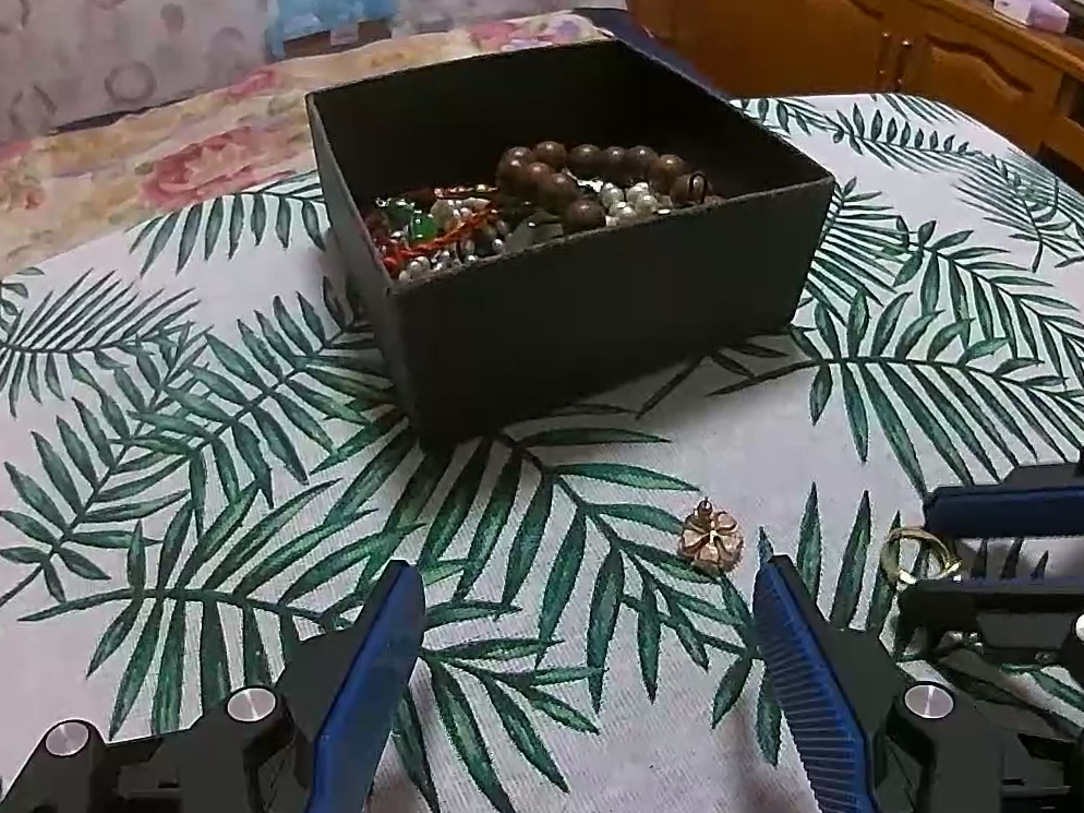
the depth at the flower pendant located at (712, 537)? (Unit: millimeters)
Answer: 158 millimeters
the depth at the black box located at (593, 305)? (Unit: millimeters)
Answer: 163 millimeters
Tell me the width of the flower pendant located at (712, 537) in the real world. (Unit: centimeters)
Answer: 1.7 centimeters
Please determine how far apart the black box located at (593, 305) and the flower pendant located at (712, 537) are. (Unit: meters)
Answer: 0.063 meters
